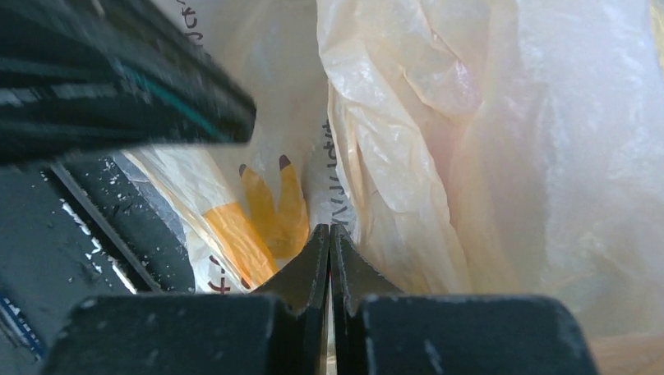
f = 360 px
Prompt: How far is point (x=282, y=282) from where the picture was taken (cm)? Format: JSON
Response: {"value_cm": 8.5}

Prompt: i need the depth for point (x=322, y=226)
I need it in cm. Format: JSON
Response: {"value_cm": 14.0}

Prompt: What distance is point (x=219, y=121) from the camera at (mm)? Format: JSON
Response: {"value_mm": 102}

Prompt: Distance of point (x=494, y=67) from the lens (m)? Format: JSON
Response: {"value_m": 0.156}

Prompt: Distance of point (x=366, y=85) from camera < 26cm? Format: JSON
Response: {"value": true}

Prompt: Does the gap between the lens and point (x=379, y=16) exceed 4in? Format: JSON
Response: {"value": true}

